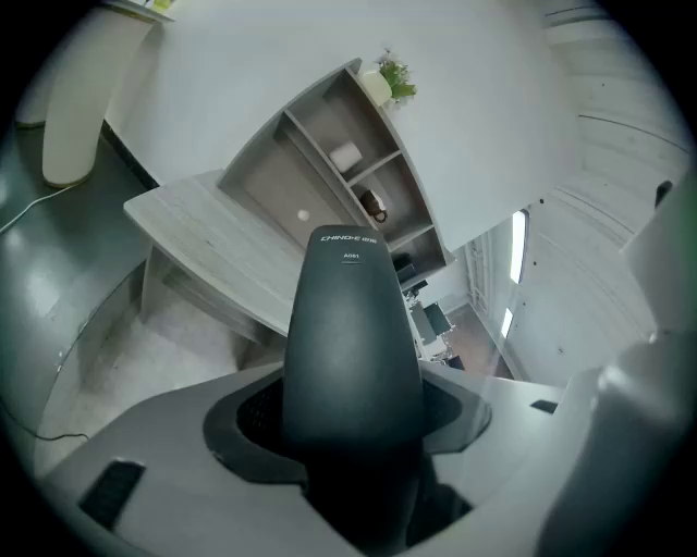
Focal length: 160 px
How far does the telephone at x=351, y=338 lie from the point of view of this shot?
7.6 centimetres
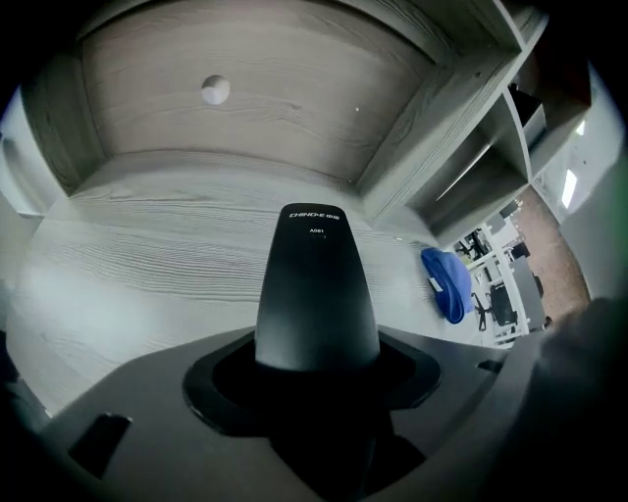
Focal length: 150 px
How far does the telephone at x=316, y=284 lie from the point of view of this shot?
8.0 centimetres
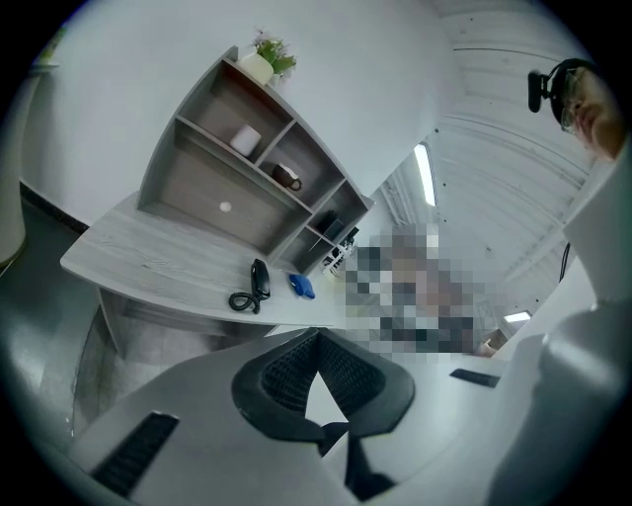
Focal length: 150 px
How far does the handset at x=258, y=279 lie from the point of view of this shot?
49.7 centimetres
